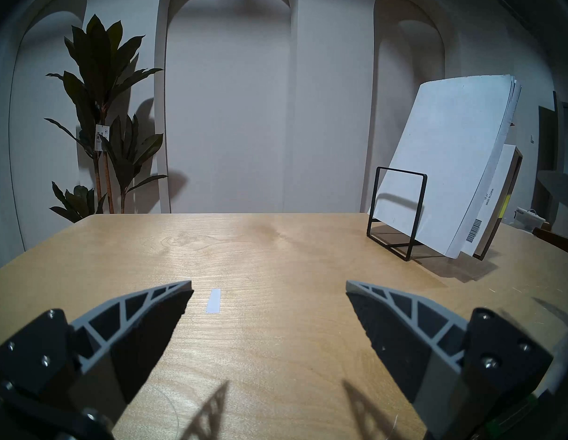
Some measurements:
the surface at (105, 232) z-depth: 0.41 m
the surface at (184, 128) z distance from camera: 1.37 m
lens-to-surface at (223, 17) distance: 1.22 m
